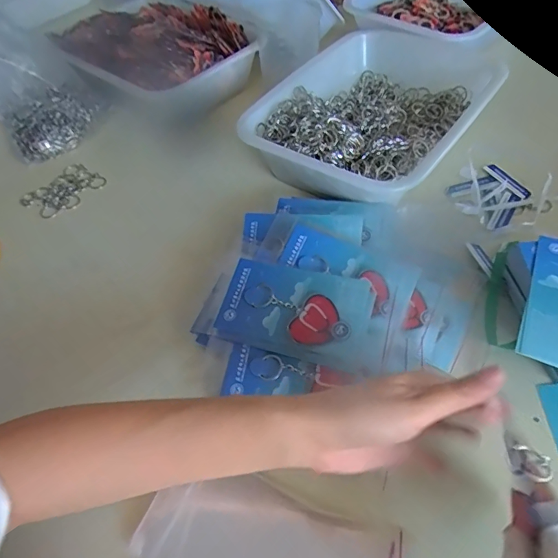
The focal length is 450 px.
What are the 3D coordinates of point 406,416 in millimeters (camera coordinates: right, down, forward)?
(74, 80, 261)

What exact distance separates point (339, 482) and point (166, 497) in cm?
14.3

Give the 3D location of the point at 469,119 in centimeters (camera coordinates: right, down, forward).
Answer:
(22.7, -19.0, 53.6)

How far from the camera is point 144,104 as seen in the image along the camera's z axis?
0.662 metres

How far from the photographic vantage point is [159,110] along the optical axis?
2.168 ft

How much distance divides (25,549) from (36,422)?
0.305 feet

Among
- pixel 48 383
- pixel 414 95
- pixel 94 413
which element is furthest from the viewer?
pixel 414 95

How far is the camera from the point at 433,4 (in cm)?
76.2

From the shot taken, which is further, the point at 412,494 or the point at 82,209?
the point at 82,209

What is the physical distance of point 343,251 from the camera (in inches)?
18.24

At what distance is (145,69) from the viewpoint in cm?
65.9

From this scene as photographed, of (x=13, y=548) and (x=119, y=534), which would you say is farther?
(x=119, y=534)

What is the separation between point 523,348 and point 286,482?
224mm

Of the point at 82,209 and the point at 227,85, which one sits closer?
the point at 82,209

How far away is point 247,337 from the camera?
425 millimetres

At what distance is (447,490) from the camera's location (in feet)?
1.111

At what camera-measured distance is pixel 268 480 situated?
0.378m

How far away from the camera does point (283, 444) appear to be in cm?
26.6

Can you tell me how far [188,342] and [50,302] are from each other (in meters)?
0.207

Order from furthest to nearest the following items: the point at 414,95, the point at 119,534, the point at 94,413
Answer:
the point at 414,95 > the point at 119,534 > the point at 94,413

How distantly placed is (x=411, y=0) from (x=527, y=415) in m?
0.707

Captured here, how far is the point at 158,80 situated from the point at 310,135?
0.264 metres

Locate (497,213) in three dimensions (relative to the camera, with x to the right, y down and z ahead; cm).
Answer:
(26.2, -7.9, 53.9)
